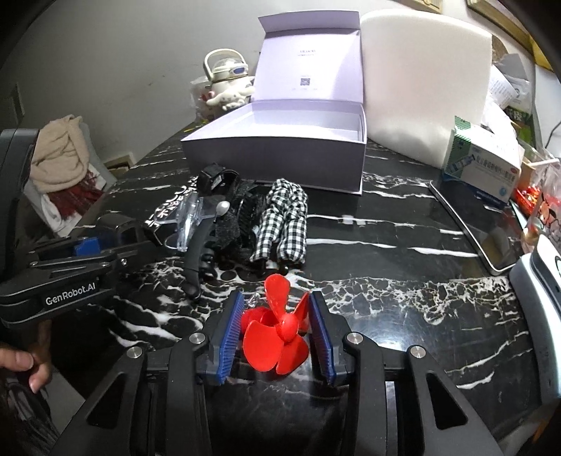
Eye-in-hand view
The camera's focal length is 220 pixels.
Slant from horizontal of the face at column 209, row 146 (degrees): 89 degrees
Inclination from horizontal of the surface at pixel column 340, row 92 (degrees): 54 degrees
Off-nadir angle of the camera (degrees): 47 degrees
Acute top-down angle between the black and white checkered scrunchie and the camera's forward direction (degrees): 15 degrees
